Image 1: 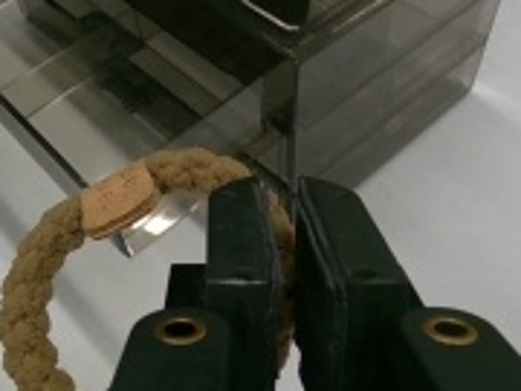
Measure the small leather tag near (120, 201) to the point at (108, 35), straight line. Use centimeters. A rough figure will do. Around 21 cm.
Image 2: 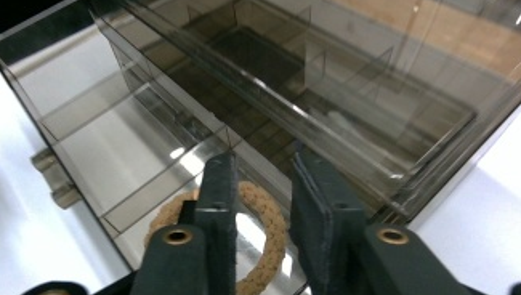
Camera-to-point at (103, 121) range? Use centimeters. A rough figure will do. The depth is 29 cm.
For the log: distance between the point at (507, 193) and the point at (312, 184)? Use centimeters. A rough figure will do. Close to 20 cm.
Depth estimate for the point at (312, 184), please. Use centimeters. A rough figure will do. About 9 cm from the camera.
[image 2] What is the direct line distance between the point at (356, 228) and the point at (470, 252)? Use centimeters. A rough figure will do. Roughly 17 cm.
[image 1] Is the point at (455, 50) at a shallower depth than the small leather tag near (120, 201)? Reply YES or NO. NO
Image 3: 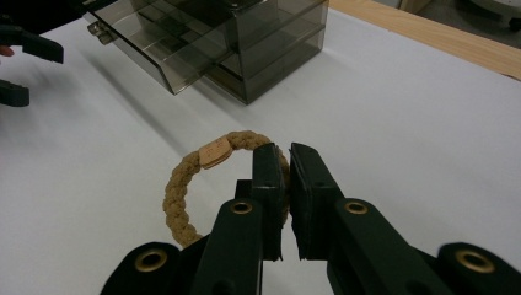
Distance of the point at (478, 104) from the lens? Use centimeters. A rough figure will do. The point at (478, 104) sits about 28 cm away.
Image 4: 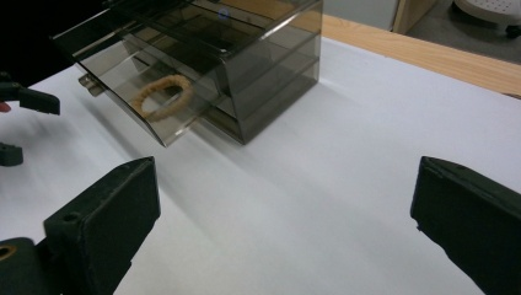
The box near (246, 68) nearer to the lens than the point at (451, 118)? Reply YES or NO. YES
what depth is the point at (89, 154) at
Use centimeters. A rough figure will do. It's roughly 32 cm from the lens.
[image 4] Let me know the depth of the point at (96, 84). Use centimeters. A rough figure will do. About 25 cm.
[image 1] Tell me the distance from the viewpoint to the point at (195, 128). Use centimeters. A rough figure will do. The depth is 19 cm.
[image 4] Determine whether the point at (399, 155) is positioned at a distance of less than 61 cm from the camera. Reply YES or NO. YES
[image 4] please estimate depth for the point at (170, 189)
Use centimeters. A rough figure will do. About 27 cm.
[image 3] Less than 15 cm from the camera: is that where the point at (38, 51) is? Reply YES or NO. NO
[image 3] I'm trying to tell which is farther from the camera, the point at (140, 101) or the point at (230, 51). Looks like the point at (140, 101).
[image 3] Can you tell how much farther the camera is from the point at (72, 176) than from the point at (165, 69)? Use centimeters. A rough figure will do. 6 cm, approximately.
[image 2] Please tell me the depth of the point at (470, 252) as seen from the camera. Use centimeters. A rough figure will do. The camera is 21 cm from the point at (470, 252).
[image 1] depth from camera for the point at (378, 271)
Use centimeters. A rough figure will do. The point at (378, 271) sits about 8 cm away.
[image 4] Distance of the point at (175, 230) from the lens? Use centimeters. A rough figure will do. Depth: 24 cm.
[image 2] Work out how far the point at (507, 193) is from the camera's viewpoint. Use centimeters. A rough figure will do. About 23 cm from the camera.
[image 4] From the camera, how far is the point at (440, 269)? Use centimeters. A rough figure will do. Depth: 19 cm.
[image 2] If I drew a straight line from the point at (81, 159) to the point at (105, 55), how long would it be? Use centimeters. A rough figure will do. Estimated: 8 cm.
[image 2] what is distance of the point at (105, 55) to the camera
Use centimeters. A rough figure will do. Around 27 cm.
